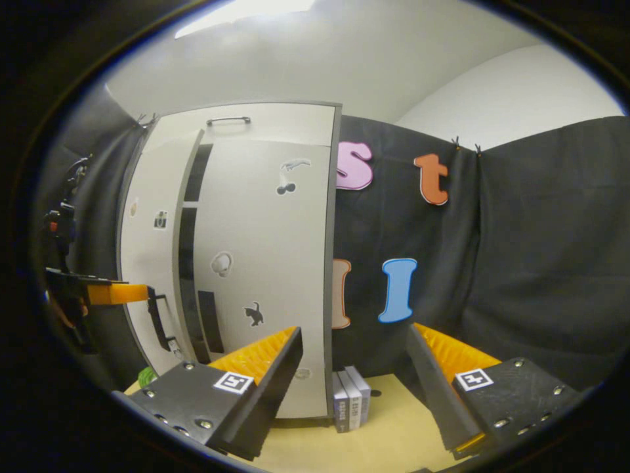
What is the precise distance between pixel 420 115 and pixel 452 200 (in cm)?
145.6

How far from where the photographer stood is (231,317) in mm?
382

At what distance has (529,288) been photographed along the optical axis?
0.478 metres

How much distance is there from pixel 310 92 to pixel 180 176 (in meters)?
1.928

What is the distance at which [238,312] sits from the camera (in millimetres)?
383

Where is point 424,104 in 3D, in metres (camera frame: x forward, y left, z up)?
(1.483, -0.991, 1.497)

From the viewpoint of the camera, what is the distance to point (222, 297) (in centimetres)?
38.5

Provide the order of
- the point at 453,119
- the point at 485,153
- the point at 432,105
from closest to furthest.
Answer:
1. the point at 485,153
2. the point at 453,119
3. the point at 432,105

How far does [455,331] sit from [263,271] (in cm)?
101.7

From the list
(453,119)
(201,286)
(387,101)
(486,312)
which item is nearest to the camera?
(201,286)

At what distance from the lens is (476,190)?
2.571 ft

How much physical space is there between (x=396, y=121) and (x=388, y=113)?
184mm

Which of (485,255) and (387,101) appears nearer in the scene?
(485,255)

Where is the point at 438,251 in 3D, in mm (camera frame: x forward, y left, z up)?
(775, -514, -70)

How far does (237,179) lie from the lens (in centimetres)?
40.0

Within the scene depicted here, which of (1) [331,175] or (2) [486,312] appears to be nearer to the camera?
(1) [331,175]

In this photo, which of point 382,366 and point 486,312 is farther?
point 382,366

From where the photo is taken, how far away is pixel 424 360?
9.0 centimetres

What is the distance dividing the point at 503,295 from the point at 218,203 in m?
1.066

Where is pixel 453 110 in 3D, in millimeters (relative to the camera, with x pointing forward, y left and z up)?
(1111, -1020, 1156)

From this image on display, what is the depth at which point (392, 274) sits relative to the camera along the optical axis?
763mm

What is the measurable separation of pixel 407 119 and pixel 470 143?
3.758 ft

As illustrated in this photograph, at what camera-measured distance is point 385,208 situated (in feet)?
2.490
